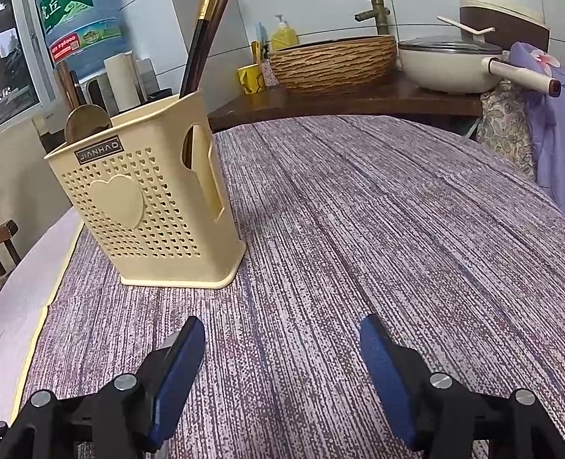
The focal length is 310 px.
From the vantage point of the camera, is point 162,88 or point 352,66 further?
point 162,88

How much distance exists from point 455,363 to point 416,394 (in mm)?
118

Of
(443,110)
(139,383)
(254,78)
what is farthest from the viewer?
(254,78)

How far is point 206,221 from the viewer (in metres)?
0.229

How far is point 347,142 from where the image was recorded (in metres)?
0.458

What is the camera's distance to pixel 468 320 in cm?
17.7

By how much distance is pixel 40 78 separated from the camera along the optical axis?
767 millimetres

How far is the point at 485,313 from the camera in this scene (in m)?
0.177

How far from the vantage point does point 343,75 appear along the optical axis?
0.700 m

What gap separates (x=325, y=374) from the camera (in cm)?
17.4

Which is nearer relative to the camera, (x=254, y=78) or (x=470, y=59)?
(x=470, y=59)

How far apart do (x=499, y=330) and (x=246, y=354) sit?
175 millimetres

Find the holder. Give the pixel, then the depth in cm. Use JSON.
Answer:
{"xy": [150, 207], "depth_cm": 21.7}

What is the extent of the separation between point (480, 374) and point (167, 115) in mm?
249

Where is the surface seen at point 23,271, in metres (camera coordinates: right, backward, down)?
(-0.417, -0.366, 0.064)

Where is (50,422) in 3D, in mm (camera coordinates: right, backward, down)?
(-58, -49, 48)

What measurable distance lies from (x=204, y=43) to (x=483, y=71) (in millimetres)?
628

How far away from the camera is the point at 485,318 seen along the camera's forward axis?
173 mm
